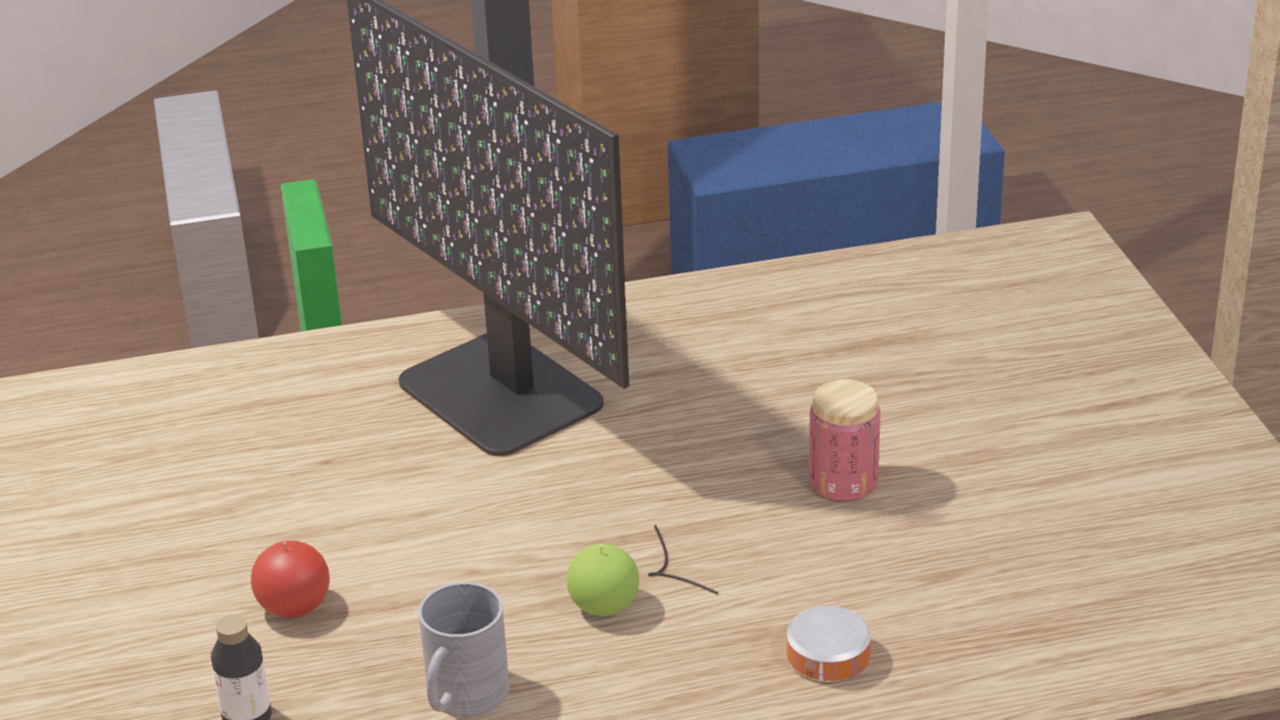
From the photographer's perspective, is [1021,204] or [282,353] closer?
[282,353]

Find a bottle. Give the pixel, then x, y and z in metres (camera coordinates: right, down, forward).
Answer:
(239,672), at (-0.389, 0.303, 2.203)

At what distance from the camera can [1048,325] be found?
2.81m

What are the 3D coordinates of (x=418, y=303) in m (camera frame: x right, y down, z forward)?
(-0.427, -0.109, 4.375)

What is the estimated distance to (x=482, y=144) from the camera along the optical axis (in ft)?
8.27

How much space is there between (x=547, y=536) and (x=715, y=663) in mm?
280

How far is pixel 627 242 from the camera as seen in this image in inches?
178.75

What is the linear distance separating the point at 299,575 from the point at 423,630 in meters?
0.19

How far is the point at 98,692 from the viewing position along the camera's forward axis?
7.551ft

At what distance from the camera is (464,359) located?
2.77m

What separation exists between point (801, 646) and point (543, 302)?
52.1cm

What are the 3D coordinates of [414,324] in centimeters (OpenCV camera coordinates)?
(-28.4, -4.5, 285.8)

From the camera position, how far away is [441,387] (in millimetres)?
2721

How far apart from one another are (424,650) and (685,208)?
6.845 ft

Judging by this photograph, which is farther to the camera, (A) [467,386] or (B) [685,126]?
(B) [685,126]

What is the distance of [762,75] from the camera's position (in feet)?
16.84

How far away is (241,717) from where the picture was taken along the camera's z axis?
87.97 inches

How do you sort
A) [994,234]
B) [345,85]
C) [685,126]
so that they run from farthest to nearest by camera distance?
[345,85] > [685,126] > [994,234]
